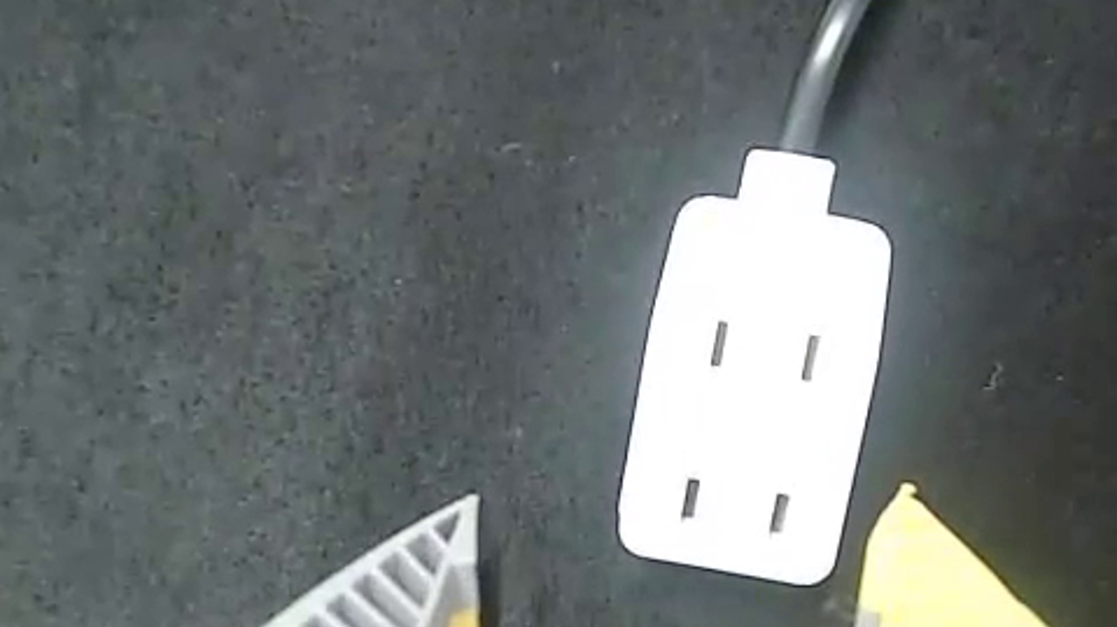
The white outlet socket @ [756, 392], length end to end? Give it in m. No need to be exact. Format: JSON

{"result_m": 0.06}

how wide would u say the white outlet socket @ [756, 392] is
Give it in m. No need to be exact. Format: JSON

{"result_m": 0.03}

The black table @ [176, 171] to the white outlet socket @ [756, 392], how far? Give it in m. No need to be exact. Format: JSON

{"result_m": 0.09}

